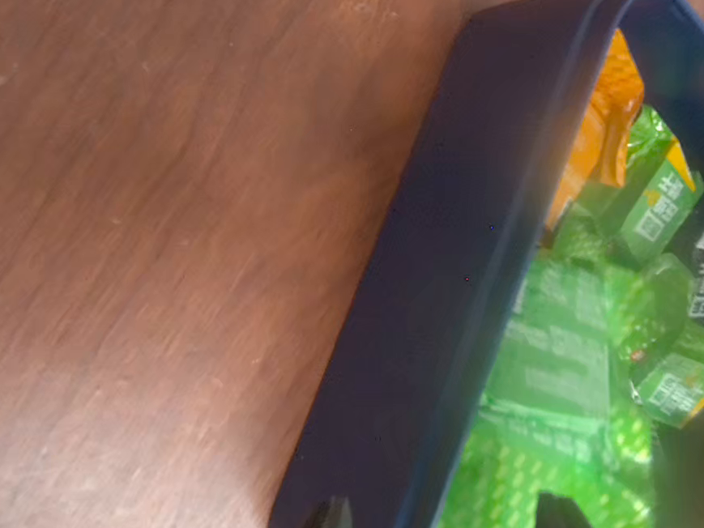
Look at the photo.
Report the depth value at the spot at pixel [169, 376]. ~15.0cm
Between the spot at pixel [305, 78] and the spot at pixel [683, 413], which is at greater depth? the spot at pixel [683, 413]
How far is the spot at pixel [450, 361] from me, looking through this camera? ~12.4cm
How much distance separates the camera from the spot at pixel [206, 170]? ~14.1cm
